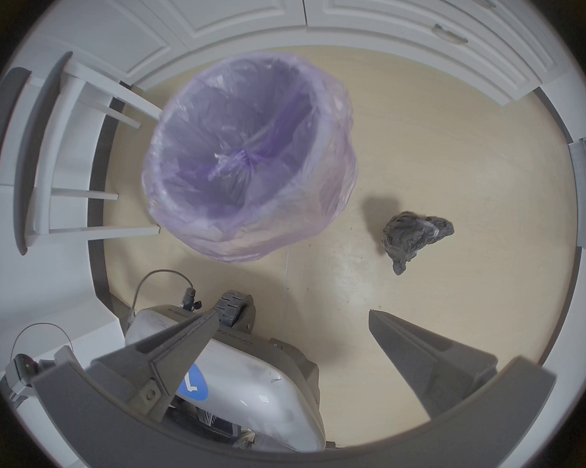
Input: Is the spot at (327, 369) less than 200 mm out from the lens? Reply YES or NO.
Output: NO
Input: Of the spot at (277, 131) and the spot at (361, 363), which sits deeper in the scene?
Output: spot at (361, 363)
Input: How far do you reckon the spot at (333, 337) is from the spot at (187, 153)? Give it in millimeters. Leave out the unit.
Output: 524
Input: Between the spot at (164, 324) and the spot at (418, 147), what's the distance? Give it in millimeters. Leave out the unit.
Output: 670
